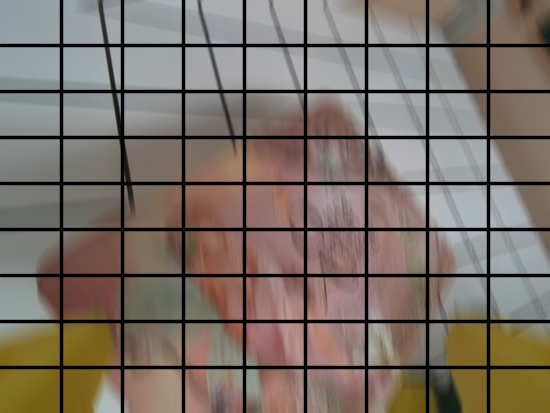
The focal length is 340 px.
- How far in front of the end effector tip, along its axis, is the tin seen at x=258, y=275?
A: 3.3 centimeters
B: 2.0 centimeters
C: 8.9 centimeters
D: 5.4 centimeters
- C: 8.9 centimeters
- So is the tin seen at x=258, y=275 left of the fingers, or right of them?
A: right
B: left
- B: left
